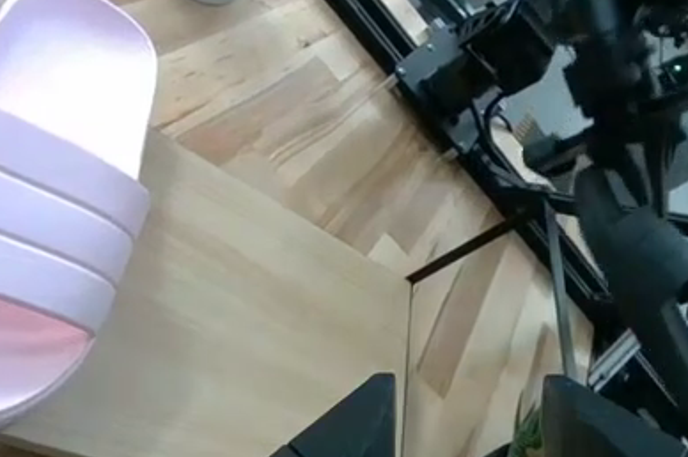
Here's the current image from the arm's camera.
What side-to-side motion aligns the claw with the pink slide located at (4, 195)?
Around 17.2 centimetres to the left.
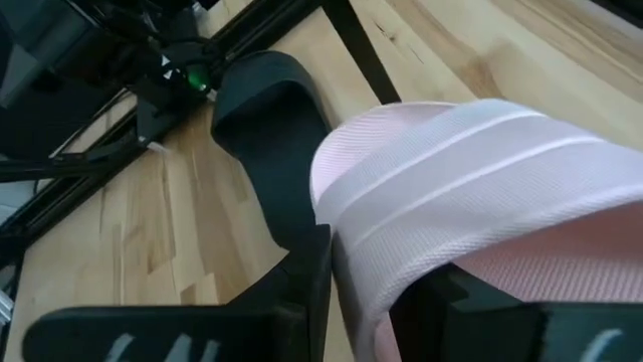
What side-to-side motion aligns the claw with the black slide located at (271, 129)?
Around 6.3 centimetres to the left.
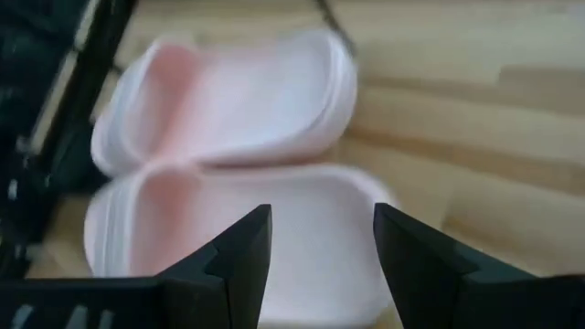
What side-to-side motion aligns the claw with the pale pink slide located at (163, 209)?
Around 9.8 centimetres to the left.
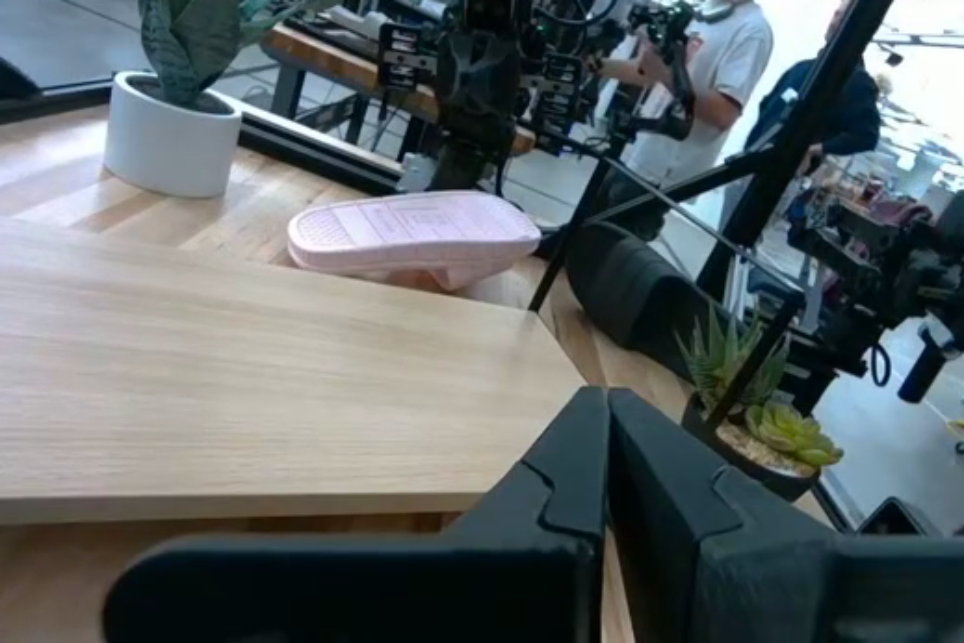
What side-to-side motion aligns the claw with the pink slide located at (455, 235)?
Around 10.6 centimetres to the left.
